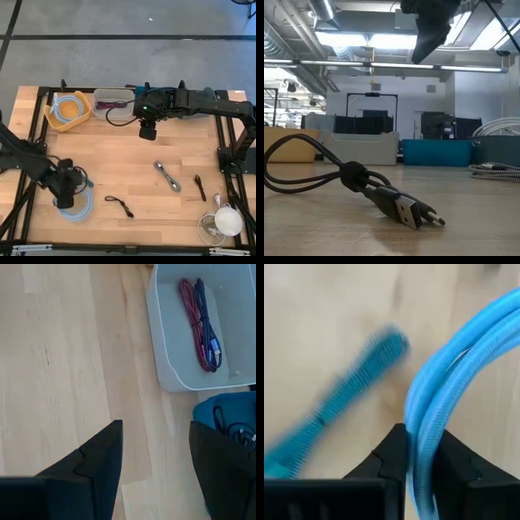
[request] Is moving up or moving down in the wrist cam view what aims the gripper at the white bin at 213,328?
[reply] up
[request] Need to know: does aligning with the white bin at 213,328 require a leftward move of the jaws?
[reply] nope
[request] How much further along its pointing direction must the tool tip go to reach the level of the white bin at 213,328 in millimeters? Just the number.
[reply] 298
